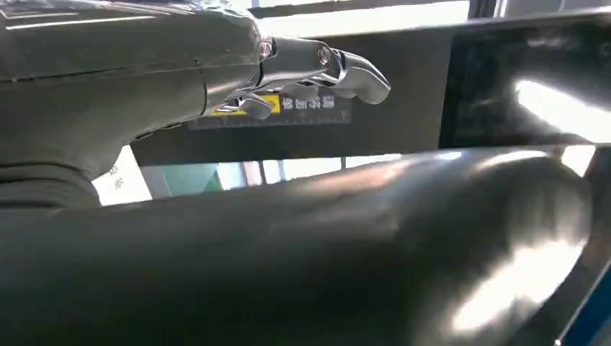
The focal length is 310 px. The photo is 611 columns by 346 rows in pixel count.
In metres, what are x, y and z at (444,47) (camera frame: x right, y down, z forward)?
(0.141, -0.135, 0.324)

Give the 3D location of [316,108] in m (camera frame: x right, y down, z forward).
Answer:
(0.007, -0.077, 0.361)

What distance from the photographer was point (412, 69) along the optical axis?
0.335 metres

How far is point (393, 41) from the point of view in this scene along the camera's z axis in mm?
324

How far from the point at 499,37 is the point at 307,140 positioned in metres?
0.234

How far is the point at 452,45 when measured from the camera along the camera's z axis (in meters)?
0.323

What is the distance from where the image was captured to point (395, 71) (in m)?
0.336

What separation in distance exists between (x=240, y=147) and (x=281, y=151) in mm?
52

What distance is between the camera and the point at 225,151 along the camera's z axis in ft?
1.288

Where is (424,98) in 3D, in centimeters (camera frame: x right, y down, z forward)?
(12.9, -8.7, 35.0)

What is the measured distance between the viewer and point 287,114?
14.39 inches

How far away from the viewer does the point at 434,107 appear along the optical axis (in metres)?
0.354

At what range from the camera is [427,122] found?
36.3 cm

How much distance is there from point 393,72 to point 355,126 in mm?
73

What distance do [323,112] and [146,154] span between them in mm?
235

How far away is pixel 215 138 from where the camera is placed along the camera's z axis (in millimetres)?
384

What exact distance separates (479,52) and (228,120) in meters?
0.290

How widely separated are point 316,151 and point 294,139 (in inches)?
1.27
